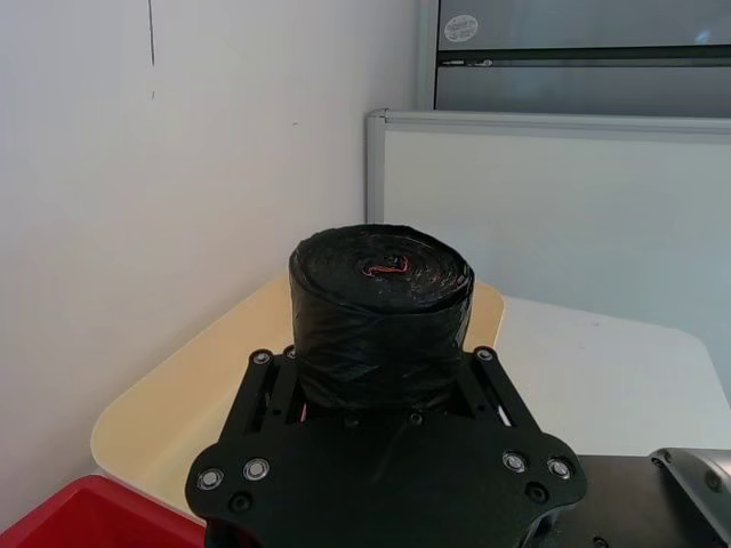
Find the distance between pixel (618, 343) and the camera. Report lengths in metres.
Maybe 0.643 m.

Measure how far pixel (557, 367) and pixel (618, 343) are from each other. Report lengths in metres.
0.128 m or so.

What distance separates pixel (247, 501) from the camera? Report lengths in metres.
0.108 m.

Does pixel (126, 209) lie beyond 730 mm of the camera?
No

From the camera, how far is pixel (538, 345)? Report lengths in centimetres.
Roughly 63.2 cm.

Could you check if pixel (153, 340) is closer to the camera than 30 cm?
No

